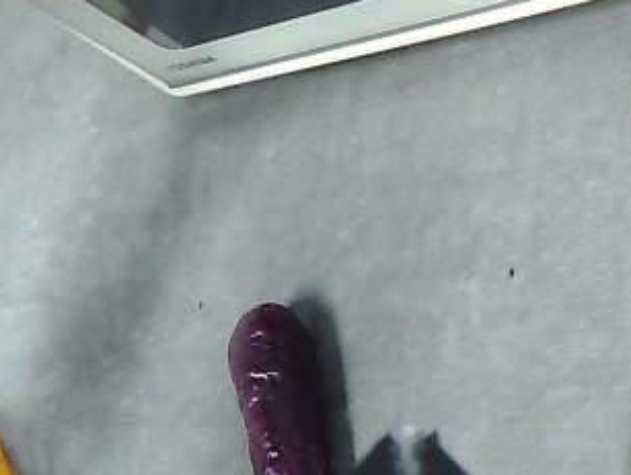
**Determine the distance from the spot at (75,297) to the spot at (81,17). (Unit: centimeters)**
The distance is about 20.0 centimeters.

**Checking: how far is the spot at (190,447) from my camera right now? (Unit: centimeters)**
The camera is 55.5 centimeters from the spot at (190,447).

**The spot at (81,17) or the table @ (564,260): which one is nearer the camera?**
The table @ (564,260) sits closer.

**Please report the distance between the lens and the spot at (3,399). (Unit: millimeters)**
Its depth is about 680 millimeters.

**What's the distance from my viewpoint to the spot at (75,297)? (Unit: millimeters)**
About 674 millimeters.

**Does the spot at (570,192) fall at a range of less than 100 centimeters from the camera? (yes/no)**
Yes.

